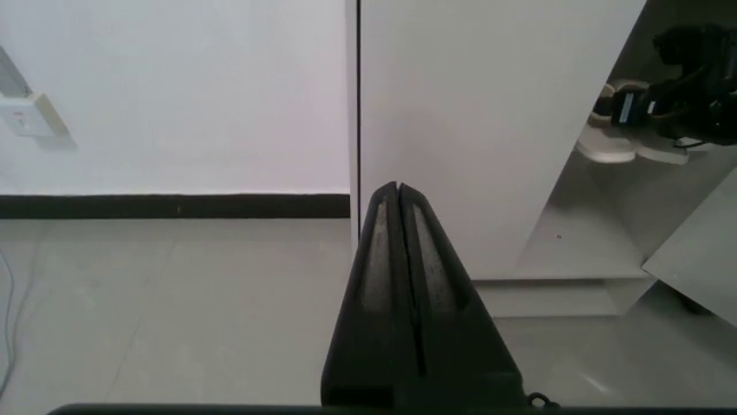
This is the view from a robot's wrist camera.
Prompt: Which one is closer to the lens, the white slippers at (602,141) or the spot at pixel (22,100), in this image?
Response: the white slippers at (602,141)

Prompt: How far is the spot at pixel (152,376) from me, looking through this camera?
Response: about 0.526 meters

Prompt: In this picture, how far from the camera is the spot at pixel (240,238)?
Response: about 0.680 meters

